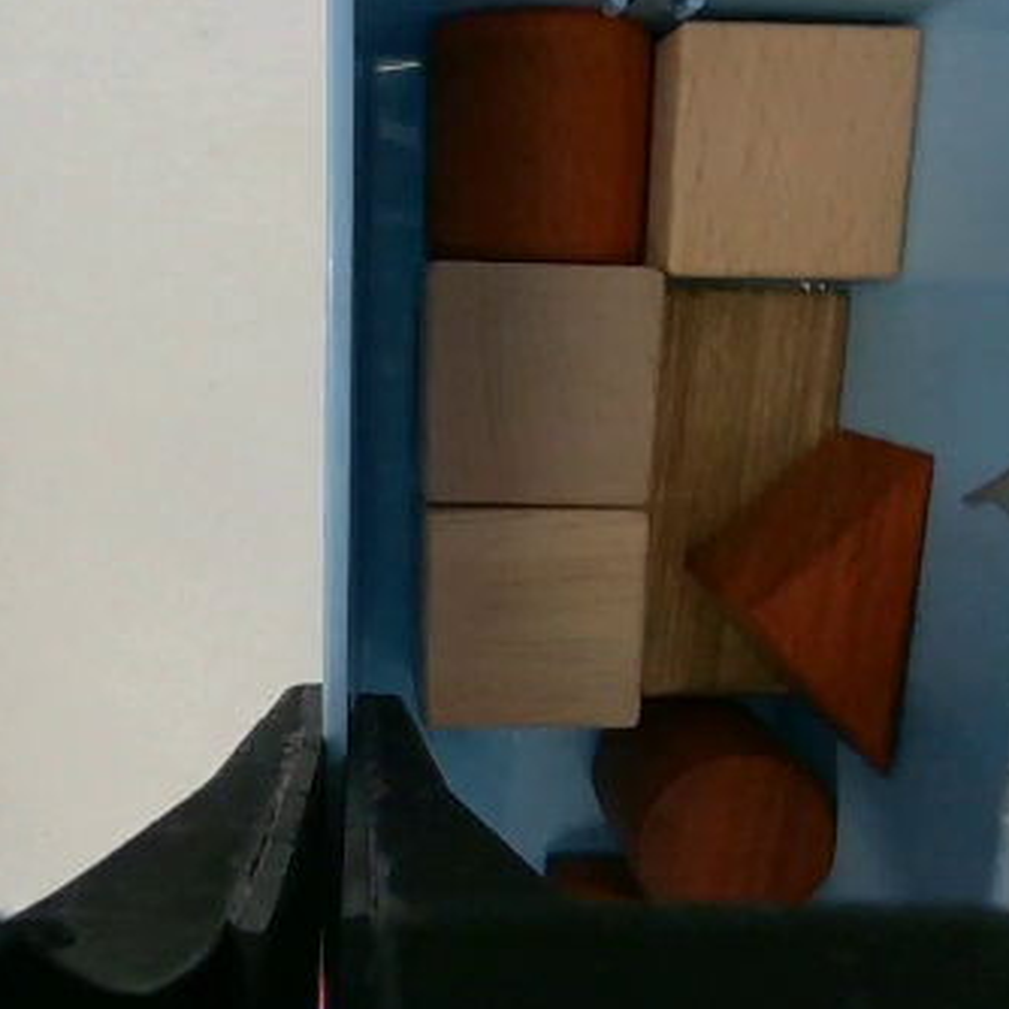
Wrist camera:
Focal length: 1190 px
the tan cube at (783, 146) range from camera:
14.3 centimetres
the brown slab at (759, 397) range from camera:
16.1 centimetres
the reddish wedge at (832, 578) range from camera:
14.6 centimetres
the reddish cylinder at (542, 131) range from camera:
14.2 centimetres
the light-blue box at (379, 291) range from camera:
16.3 centimetres
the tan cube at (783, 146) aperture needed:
3.2 centimetres
